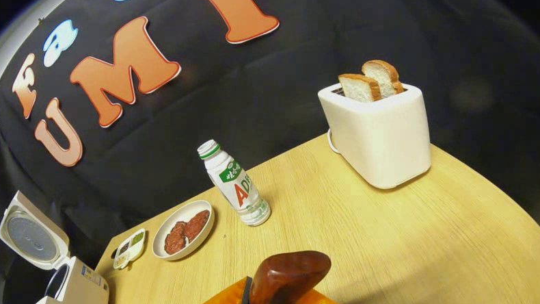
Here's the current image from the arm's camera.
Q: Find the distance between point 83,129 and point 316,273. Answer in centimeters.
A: 86.7 cm
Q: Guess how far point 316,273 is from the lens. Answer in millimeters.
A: 73 mm
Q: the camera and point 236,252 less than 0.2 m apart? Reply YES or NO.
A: NO
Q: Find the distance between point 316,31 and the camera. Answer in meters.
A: 0.535 m
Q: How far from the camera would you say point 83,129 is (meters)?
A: 0.575 m
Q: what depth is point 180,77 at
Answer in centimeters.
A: 56.0 cm
